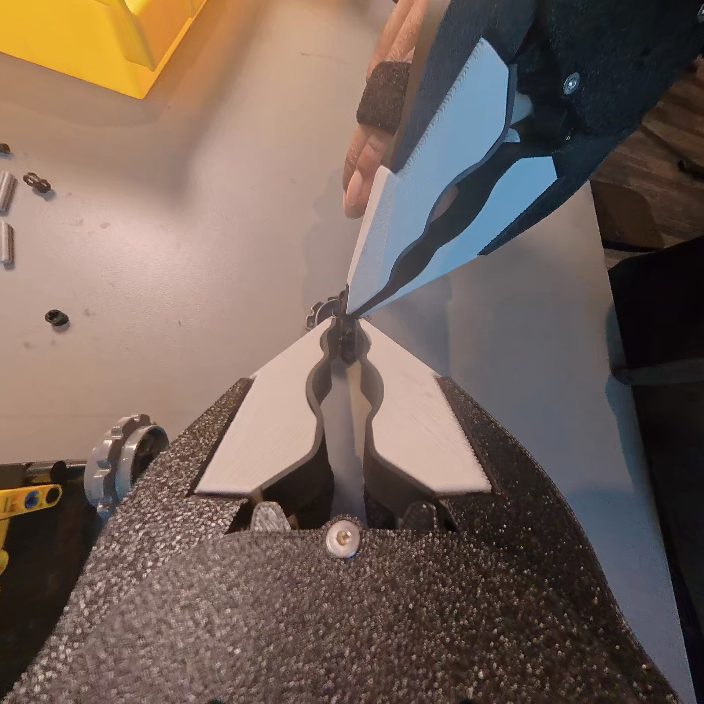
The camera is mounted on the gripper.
Is the spot at column 395, row 463 out past 4 cm from the camera?
Yes.
please estimate depth for the spot at column 200, row 190
I need it in centimeters.
18.8
What is the depth value of the spot at column 296, row 115? I need it in centimeters.
22.5
If I'm looking through this camera, how far away is the spot at column 171, row 319? I need it in centimeters.
16.0
Would the spot at column 78, row 270 be more than 8 cm from the camera in this shot?
Yes.
Less than 3.1 cm from the camera: is that where the spot at column 407, row 634 is?
No.
